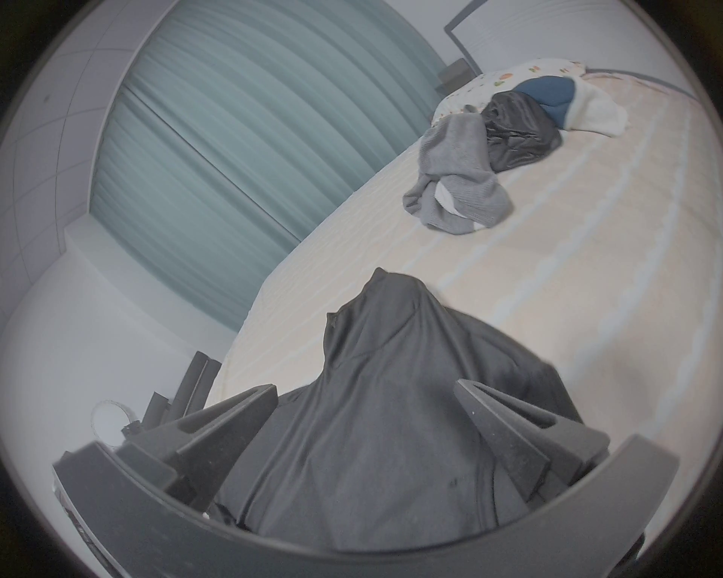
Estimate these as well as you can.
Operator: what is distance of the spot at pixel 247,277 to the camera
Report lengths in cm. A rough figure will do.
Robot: Approximately 174 cm.
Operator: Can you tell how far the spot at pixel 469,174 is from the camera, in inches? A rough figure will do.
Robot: Approximately 8 in.
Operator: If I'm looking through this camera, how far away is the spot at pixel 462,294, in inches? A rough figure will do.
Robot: Approximately 8 in.
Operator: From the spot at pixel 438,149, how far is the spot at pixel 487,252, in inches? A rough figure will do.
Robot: Approximately 7 in.
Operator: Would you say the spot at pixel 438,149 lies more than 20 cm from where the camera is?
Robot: Yes.
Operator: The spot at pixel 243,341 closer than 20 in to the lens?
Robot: No.
